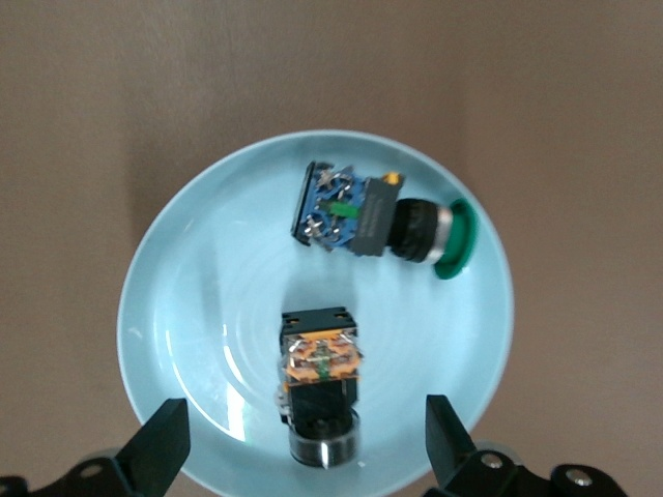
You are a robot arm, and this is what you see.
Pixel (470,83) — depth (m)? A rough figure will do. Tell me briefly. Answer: I'd estimate 0.20 metres.
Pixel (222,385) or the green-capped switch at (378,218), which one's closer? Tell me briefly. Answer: The green-capped switch at (378,218) is in front.
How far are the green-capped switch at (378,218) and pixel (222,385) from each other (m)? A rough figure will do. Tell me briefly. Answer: It comes to 0.11 metres.
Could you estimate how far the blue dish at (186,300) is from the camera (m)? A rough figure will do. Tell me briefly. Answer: Maybe 0.19 metres.
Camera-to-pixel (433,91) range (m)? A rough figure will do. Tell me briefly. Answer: Close to 0.20 metres.
